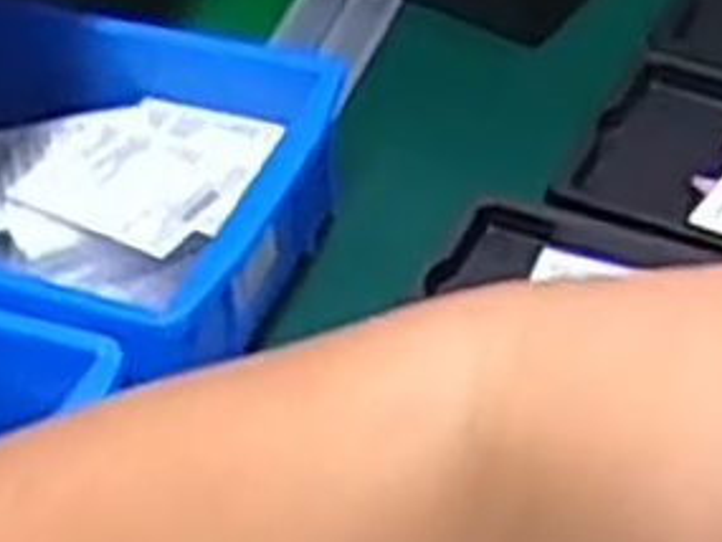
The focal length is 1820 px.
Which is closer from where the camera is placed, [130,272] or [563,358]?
[563,358]

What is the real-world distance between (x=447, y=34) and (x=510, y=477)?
1.372 ft

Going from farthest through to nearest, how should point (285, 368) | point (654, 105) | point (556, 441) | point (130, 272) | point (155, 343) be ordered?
point (654, 105)
point (130, 272)
point (155, 343)
point (285, 368)
point (556, 441)

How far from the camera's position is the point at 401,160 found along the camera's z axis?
0.705m

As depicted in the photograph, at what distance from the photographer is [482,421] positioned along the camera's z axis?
343 mm

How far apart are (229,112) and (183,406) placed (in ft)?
0.941

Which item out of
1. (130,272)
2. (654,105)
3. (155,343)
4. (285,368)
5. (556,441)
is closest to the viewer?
(556,441)

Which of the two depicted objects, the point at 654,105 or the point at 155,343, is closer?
the point at 155,343

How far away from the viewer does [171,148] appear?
0.649m

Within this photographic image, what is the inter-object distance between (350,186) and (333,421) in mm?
348

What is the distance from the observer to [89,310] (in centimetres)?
55.7

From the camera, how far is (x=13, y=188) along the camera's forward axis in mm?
632

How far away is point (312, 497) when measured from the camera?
357 mm

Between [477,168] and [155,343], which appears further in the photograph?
[477,168]

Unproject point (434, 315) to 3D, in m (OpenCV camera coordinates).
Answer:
(0.015, 0.009, 0.370)

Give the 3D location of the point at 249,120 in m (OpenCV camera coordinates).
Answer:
(-0.039, -0.054, 0.656)

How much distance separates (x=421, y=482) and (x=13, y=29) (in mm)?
376

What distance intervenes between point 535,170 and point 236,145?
0.416ft

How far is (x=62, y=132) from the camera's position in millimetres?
662

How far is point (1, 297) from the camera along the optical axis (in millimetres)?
564

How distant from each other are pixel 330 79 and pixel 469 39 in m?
0.132

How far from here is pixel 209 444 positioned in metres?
0.371

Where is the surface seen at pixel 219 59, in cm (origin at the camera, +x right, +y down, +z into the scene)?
(-4.9, -7.4, 64.6)
